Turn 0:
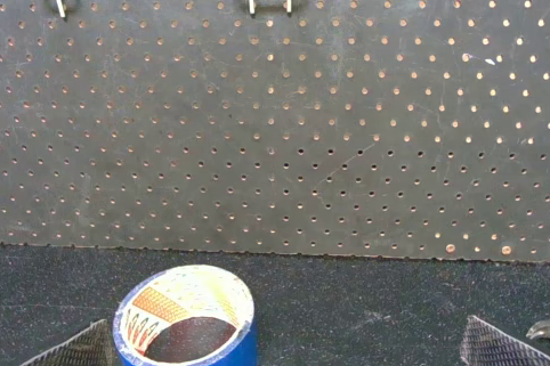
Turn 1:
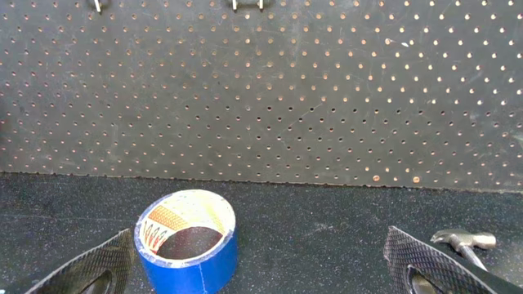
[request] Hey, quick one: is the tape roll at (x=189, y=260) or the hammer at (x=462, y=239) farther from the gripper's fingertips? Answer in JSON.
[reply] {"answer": "hammer"}
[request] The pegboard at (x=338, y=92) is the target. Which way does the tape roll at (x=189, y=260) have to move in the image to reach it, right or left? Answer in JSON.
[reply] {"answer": "right"}
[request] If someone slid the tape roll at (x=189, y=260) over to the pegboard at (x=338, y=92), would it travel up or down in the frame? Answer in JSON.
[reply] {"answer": "up"}
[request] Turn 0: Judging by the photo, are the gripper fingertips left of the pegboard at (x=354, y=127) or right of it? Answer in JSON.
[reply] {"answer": "left"}
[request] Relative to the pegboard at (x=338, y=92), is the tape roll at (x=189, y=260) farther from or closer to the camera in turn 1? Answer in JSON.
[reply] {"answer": "closer"}
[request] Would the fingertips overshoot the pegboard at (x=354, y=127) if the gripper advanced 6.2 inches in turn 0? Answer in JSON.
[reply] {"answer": false}
